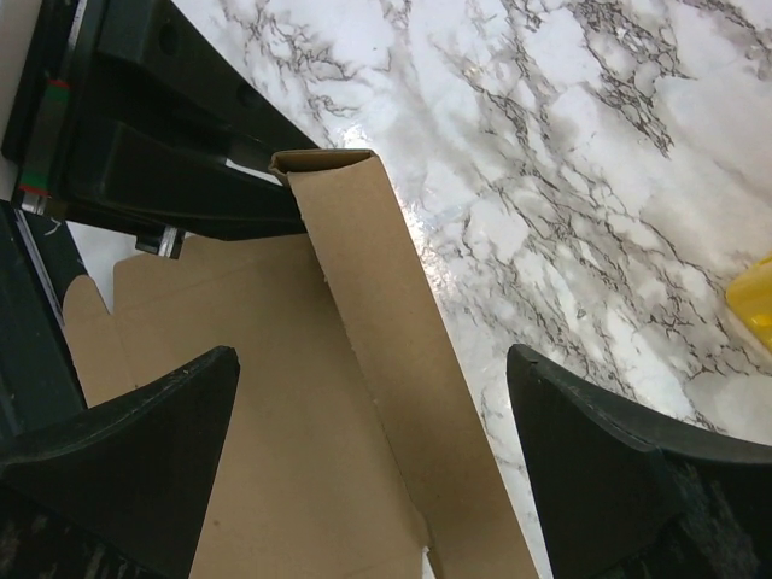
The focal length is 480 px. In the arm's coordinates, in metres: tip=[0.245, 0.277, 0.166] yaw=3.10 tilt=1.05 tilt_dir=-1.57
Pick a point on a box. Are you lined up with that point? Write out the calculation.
Box: pixel (357, 463)
Spot straight below the gripper: (369, 354)
Error right in the image ~ -0.024 m
Error up in the image ~ -0.059 m
Image right, in the arm's axes = (cos(yaw), sin(yaw)) = (cos(3.10), sin(3.10)) = (-0.999, 0.042)
Image up, in the arm's axes = (-sin(yaw), cos(yaw)) = (-0.042, -0.999)
Move = error right * image right + error up * image up = -0.024 * (-0.999, 0.042) + (-0.059) * (-0.042, -0.999) = (0.026, 0.058) m
Target = tip + move = (0.245, 0.277) + (0.026, 0.058) = (0.271, 0.335) m
Length of the move = sqrt(0.026**2 + 0.058**2) = 0.064 m
Lined up (within 0.02 m)? 0.064 >= 0.02, so no
